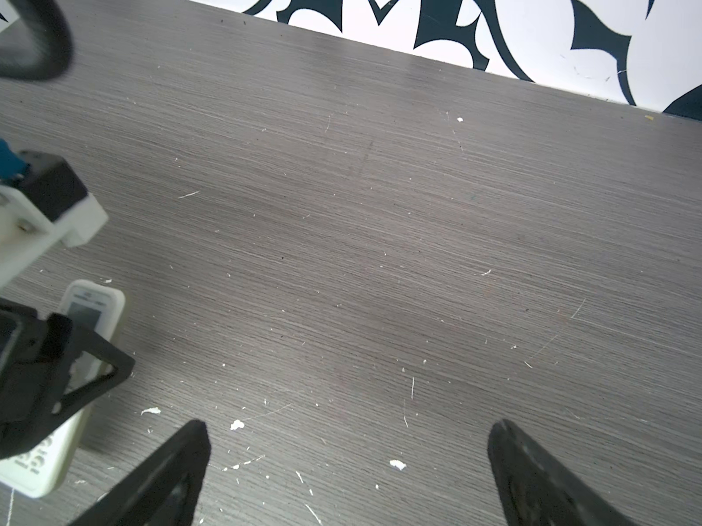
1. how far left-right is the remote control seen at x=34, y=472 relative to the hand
Left 204 millimetres.
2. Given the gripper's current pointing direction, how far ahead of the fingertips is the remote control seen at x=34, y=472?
54 millimetres.
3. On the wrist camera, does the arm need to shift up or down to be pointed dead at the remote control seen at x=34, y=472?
Down.
